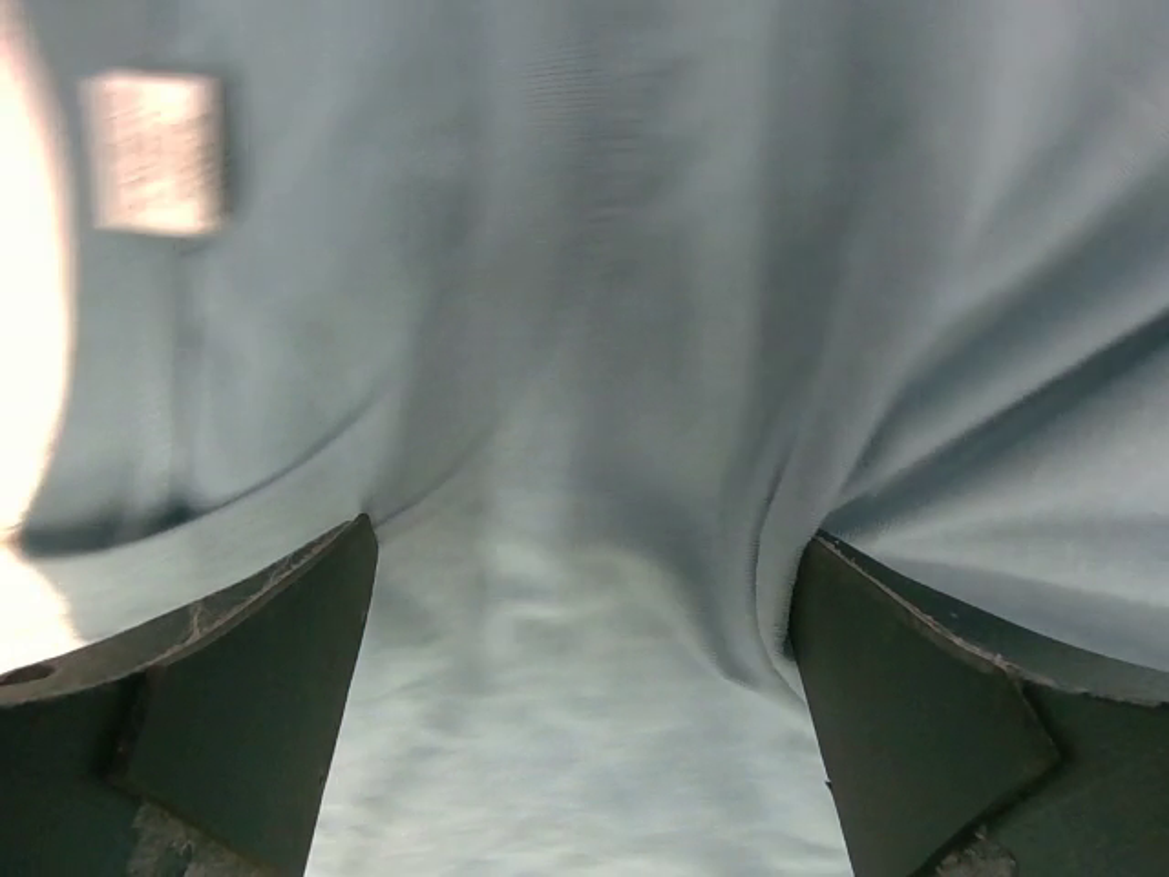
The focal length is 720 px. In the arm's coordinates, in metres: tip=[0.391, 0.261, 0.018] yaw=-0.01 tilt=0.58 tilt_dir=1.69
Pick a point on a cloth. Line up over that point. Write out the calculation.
Cloth: pixel (607, 293)
Going straight down, the gripper lands at: (574, 528)
Gap right in the picture ≈ 0.006 m
Gap up in the picture ≈ 0.050 m
Picture right, in the arm's axes = (cos(yaw), sin(yaw)) = (cos(-0.01), sin(-0.01)) = (1.000, -0.010)
Picture up, in the arm's axes = (-sin(yaw), cos(yaw)) = (0.010, 1.000)
Move = gap right × picture right + gap up × picture up = 0.006 × (1.000, -0.010) + 0.050 × (0.010, 1.000) = (0.007, 0.050) m
Target = tip + move = (0.391, 0.261) + (0.007, 0.050) = (0.398, 0.311) m
Distance to move = √(0.007² + 0.050²) = 0.050 m
Lined up to begin with (within 0.02 m)? 0.050 ≥ 0.02, so no
